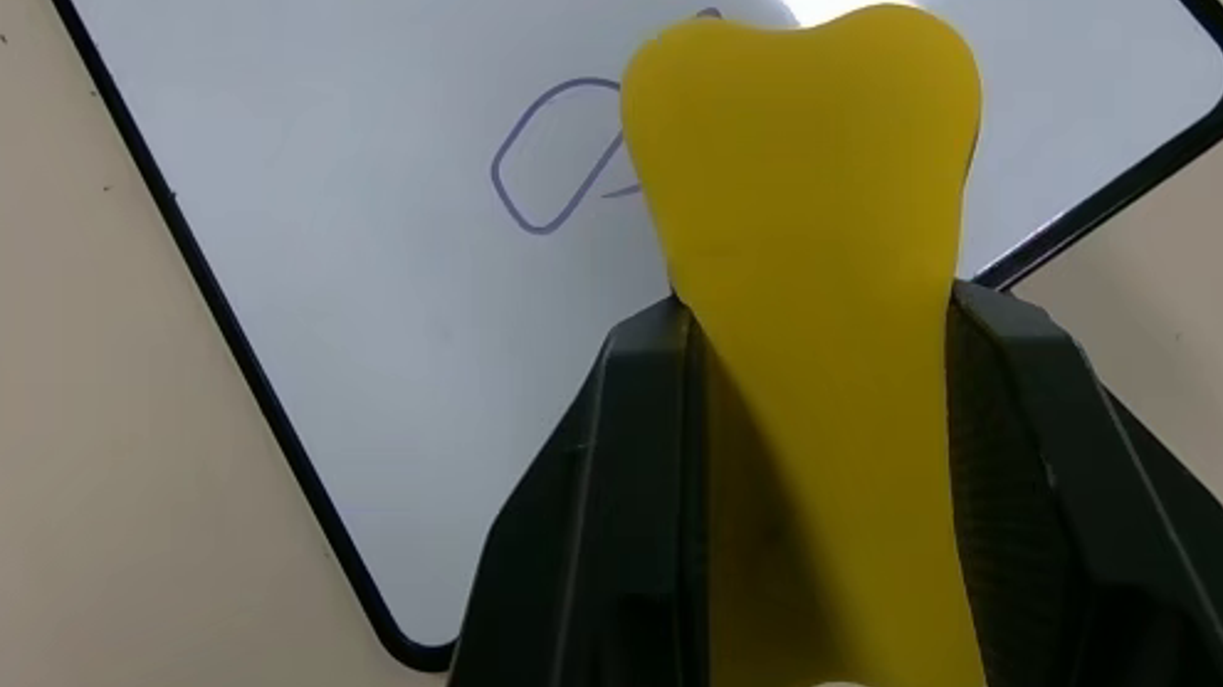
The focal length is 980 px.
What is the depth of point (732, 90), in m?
0.094
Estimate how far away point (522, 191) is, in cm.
20.1
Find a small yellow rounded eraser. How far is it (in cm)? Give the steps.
Position in the image: (811, 433)
Endpoints: (798, 27), (815, 682)
Size in pixels = √((815 − 798)² + (682 − 27)²) = 655 px
Actual size ≈ 6.4 cm
Depth = focal length × actual size ÷ size in pixels = 980 × 6.4 ÷ 655 = 9.6 cm
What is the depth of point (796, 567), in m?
0.095
